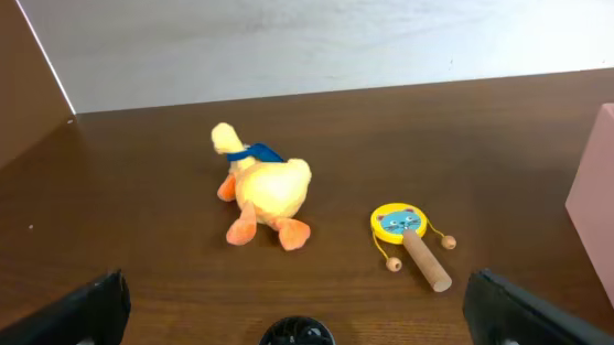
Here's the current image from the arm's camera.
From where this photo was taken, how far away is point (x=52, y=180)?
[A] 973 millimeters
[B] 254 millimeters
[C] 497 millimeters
[C] 497 millimeters
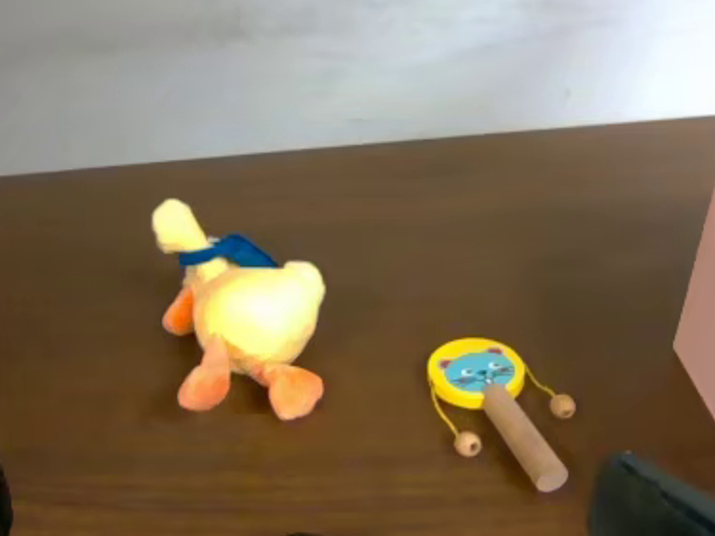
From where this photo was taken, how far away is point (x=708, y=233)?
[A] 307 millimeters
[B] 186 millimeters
[A] 307 millimeters
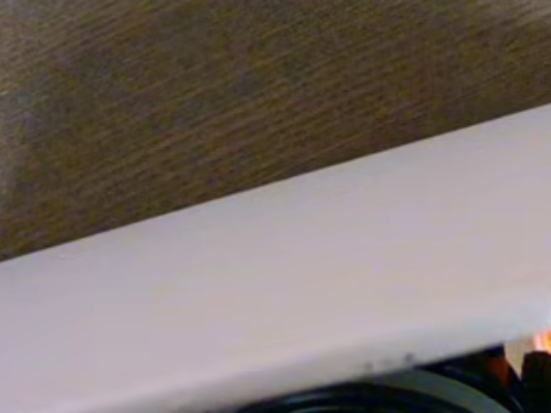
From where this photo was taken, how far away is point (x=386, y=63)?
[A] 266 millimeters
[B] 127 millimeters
[B] 127 millimeters
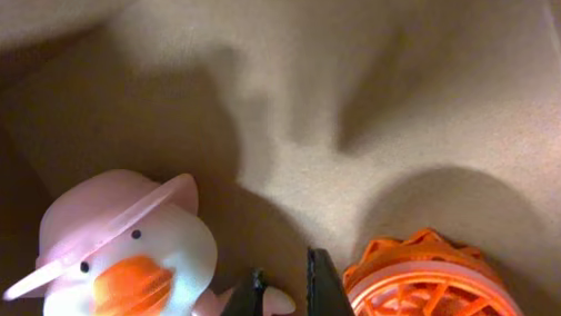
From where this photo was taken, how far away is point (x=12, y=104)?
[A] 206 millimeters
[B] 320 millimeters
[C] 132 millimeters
[C] 132 millimeters
